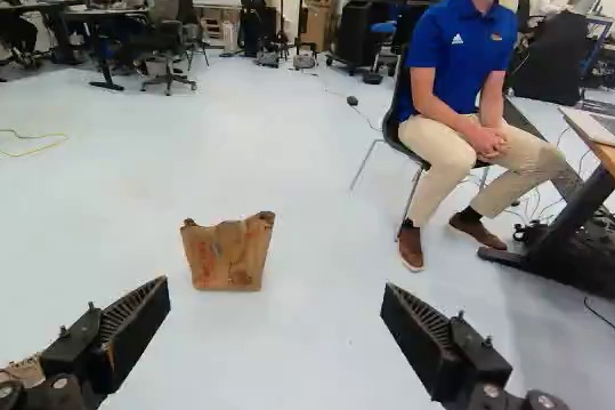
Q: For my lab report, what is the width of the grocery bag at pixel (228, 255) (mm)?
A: 307
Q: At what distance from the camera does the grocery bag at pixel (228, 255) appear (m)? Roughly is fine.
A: 1.04
